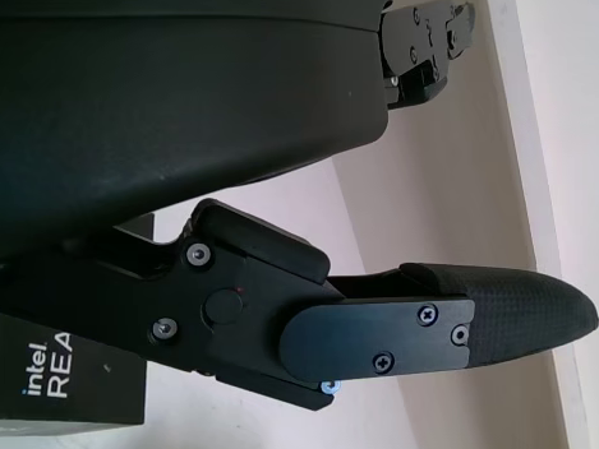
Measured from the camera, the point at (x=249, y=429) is 29.1cm away.
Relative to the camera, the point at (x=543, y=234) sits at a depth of 44.4cm.
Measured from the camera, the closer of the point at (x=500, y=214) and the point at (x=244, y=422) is the point at (x=244, y=422).
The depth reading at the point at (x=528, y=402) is 50.0cm.
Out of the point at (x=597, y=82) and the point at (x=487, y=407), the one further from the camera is the point at (x=487, y=407).
